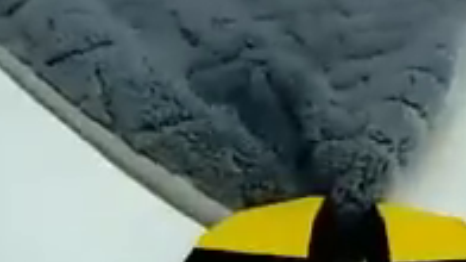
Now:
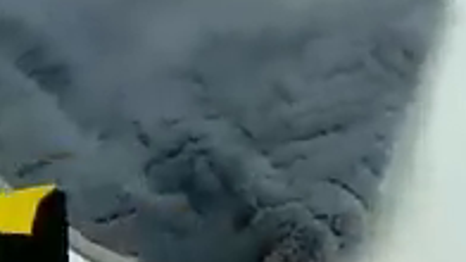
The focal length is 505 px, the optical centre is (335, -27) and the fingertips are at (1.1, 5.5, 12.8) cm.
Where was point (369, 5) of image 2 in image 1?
out of view
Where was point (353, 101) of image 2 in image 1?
[412, 20]
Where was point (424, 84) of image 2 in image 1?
out of view
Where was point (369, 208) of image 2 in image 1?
[431, 131]
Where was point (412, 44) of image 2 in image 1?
out of view
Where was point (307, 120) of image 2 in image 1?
[366, 37]
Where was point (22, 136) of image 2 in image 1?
[49, 20]
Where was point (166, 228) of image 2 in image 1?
[225, 145]
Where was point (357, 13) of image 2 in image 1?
out of view
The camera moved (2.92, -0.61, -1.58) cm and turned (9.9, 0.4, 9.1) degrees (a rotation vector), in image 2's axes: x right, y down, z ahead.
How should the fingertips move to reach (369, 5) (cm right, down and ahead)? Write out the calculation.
In image 1: out of view, so can't triangulate
Depth by eye: about 33.9 cm
Right of the camera = (x - centre x) * depth / focal length = (369 - 335) * 33.9 / 505 = 2.3 cm
Down from the camera = (y - centre y) * depth / focal length = (5 - (-27)) * 33.9 / 505 = 2.1 cm
Offset = (right, down, depth) - fingertips = (2.3, 2.1, 33.9) - (1.1, 5.5, 12.8) = (1.2, -3.4, 21.1) cm
Between the fingers? no
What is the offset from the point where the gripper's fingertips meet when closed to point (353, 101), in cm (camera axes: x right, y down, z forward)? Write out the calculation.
In image 1: (412, 20)
Lens distortion: small
Corrected for the turn = (412, 20) rotated by (-9.9, -0.4, -9.1) degrees = (424, 97)
Parallax in x = 424 - 353 = 71 px
Pixels from centre = 424 - 335 = 89 px
Depth = (focal length * move right - pixels from centre * move ahead) / parallax = (505 * 2.92 - 89 * (-1.58)) / 71 = (1474.6 - (-140.62)) / 71 = 1615.22 / 71 = 22.7 cm
Right of the camera = (x - centre x) * depth / focal length = (353 - 335) * 22.7 / 505 = 0.8 cm
Down from the camera = (y - centre y) * depth / focal length = (101 - (-27)) * 22.7 / 505 = 5.8 cm
Offset = (right, down, depth) - fingertips = (0.8, 5.8, 22.7) - (1.1, 5.5, 12.8) = (-0.3, 0.3, 9.9) cm
Between the fingers? no
